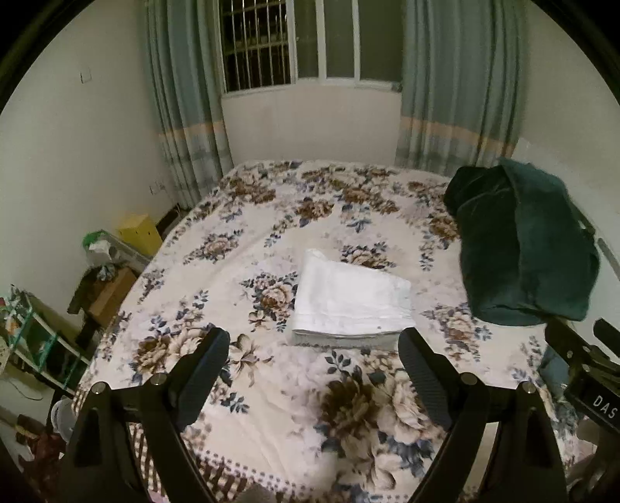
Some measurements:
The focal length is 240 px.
Point to the floral bedspread, then give the depth in mm.

(271,406), 482 millimetres

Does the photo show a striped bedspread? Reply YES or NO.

NO.

